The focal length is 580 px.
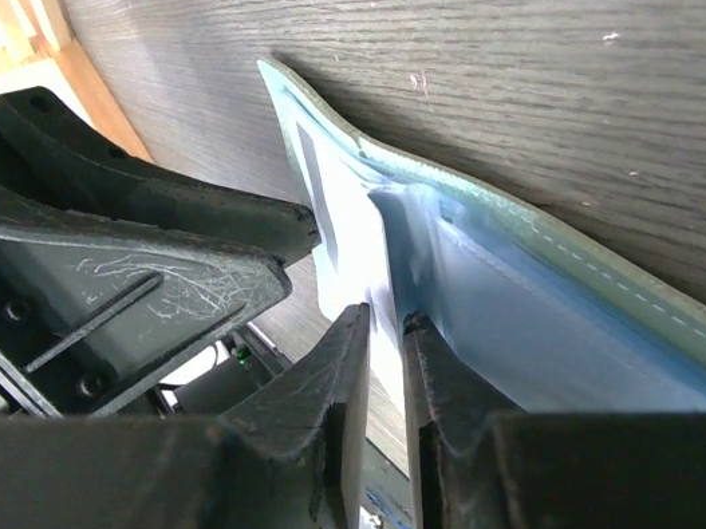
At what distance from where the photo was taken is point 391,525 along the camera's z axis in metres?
0.33

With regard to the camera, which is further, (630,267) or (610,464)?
(630,267)

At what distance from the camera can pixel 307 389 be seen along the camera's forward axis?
0.09 meters

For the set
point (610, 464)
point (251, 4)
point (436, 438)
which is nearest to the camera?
point (610, 464)

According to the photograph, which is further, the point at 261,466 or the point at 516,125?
the point at 516,125

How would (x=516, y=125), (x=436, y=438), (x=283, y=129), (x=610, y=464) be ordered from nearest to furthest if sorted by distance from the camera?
(x=610, y=464), (x=436, y=438), (x=516, y=125), (x=283, y=129)

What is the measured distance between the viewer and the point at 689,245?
7.6 centimetres

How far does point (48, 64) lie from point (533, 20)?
0.45 m

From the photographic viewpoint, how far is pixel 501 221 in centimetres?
10.5

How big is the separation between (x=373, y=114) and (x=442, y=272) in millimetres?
40

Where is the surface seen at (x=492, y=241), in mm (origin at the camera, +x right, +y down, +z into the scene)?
(26, -4, 108)

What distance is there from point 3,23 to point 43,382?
0.33 meters

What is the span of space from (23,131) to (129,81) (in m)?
0.18

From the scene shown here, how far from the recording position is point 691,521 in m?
0.03

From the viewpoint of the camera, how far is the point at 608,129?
7.8 cm

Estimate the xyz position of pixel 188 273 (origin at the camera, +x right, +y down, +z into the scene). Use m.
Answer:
(-0.045, 0.002, 0.162)

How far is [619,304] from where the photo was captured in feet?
0.29

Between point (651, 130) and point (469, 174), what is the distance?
4.2 centimetres

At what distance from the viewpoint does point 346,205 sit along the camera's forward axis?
152mm

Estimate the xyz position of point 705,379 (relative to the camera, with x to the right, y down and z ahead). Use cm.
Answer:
(5.1, 1.7, 8.0)

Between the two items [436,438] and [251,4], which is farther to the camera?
[251,4]

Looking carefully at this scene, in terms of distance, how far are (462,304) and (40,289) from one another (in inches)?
4.87

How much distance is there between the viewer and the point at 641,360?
88 mm
